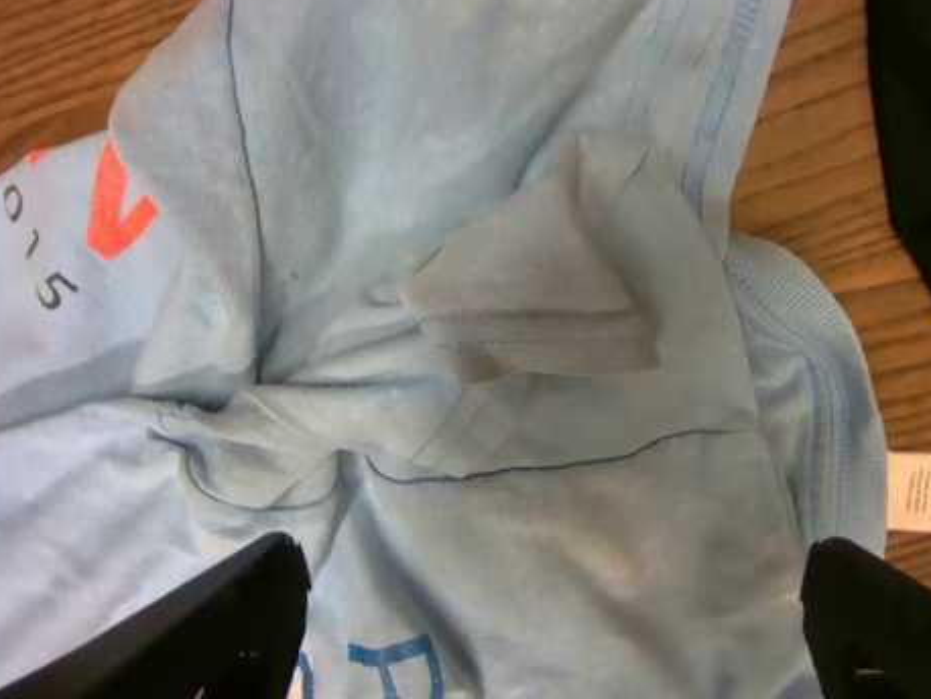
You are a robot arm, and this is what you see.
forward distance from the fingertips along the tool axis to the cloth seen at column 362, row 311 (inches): 4
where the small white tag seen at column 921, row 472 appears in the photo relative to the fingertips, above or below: above
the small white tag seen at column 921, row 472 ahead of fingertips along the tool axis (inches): 4
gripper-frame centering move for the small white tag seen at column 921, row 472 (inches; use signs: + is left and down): [-5, 2]
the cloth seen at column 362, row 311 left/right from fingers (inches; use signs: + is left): 2
